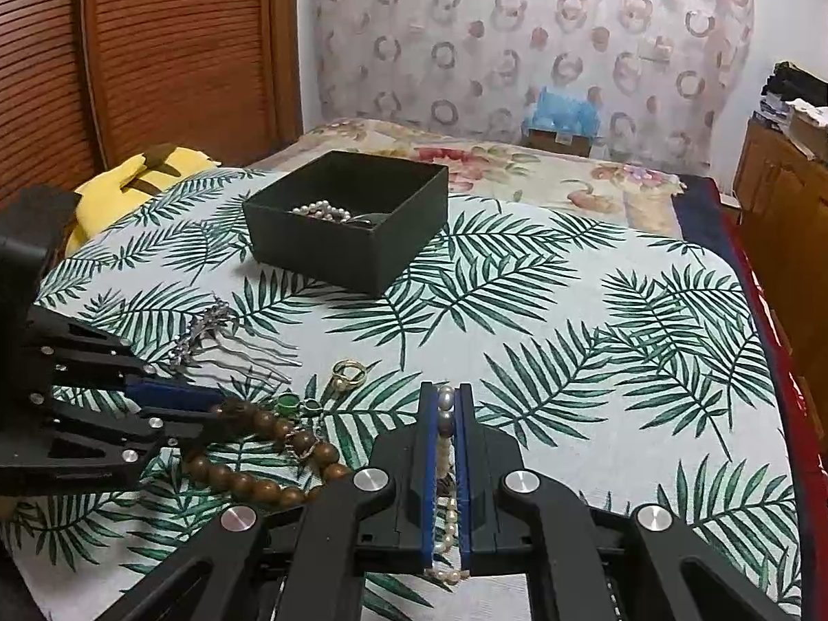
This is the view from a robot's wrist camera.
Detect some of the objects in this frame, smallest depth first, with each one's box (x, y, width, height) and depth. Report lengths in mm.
1. green ring: [274, 392, 27, 27]; 223 mm
2. gold ring: [330, 360, 38, 33]; 237 mm
3. silver hair comb: [163, 301, 138, 88]; 264 mm
4. black box: [243, 151, 205, 146]; 377 mm
5. yellow plush toy: [66, 144, 153, 111]; 586 mm
6. blue plastic bag: [523, 87, 77, 53]; 1916 mm

